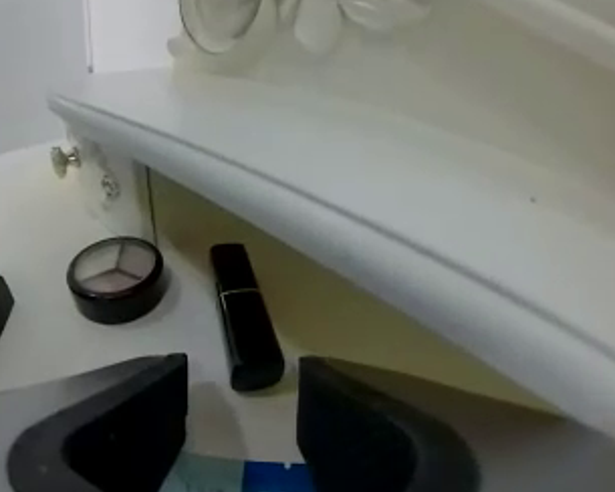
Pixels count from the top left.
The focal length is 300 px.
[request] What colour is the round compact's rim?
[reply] Black
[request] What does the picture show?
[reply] A gripper's dark jaws point towards a black tube and a round compact on a white surface, beside a white shelf with small decorative knobs.
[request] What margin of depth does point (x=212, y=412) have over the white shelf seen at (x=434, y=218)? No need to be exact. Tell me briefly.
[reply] Depth difference is 42 mm.
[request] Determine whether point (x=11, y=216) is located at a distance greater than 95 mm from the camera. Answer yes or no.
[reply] yes
